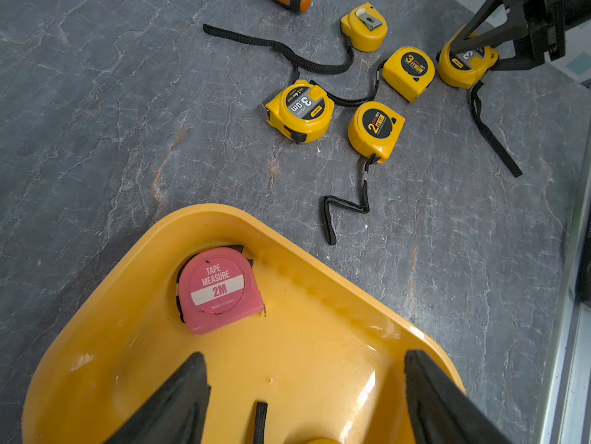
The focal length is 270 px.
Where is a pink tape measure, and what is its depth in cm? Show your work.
Pixel: (219, 297)
Endpoints: (176, 302), (253, 275)
Size in the image = √((253 - 176)² + (302 - 275)²) = 82 px
Real size ≈ 6.0 cm
Depth = focal length × real size / size in the image = 270 × 6.0 / 82 = 19.8 cm
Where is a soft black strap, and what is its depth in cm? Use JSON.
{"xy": [474, 102], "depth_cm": 36.1}
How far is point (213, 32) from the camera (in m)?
0.32
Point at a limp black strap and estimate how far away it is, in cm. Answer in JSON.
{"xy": [311, 66], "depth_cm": 31.4}
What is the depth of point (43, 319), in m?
0.20
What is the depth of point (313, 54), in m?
0.34
